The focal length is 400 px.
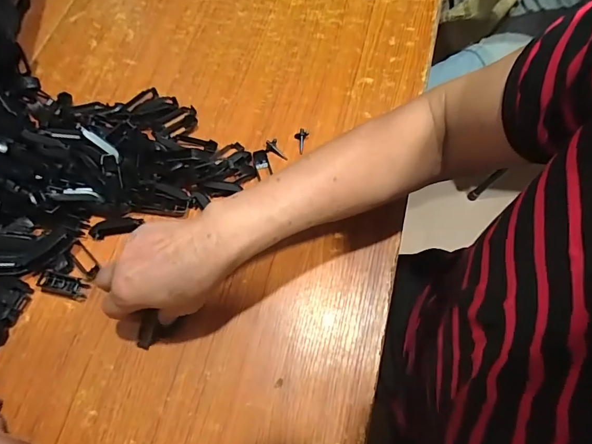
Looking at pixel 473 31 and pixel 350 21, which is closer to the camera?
pixel 350 21

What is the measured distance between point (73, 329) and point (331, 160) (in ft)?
0.962

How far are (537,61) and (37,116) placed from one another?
527mm

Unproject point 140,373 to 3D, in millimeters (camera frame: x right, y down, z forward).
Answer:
(-144, 141, 370)

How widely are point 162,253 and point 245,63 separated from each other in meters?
0.312

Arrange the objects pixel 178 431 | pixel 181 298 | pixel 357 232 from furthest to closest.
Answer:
pixel 357 232
pixel 178 431
pixel 181 298

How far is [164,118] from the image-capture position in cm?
48.1

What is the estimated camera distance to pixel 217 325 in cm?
38.9

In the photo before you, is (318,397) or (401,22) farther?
(401,22)

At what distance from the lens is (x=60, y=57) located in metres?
0.536

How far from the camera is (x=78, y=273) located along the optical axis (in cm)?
40.6

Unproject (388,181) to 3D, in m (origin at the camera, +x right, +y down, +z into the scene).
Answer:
(0.077, -0.034, 0.338)

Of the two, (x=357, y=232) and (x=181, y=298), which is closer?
(x=181, y=298)

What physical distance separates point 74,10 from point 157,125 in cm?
24.4

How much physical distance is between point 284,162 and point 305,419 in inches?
10.54

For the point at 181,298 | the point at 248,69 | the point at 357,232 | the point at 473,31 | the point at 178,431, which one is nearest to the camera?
the point at 181,298

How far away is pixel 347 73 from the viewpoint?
51.2 centimetres

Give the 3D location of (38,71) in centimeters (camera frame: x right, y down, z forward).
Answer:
(-32.9, -19.1, 52.8)

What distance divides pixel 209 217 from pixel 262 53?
0.998 ft

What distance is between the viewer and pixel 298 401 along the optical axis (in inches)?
14.09

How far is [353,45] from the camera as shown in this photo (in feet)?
1.747

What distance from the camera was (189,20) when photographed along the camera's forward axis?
0.557 metres

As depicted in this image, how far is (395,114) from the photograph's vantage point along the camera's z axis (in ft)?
1.139
